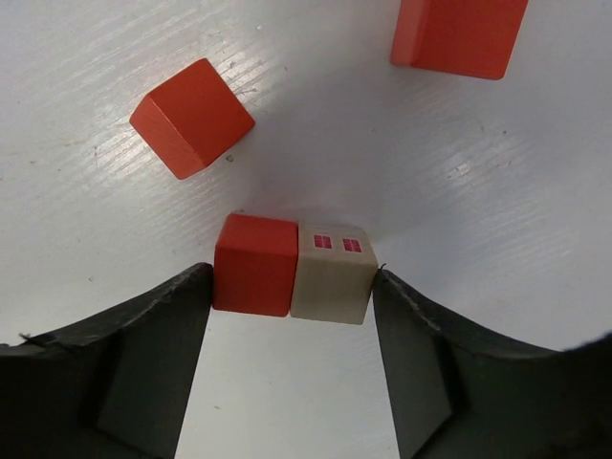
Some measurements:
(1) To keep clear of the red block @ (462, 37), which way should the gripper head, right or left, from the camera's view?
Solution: left
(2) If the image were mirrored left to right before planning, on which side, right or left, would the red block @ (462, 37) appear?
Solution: left
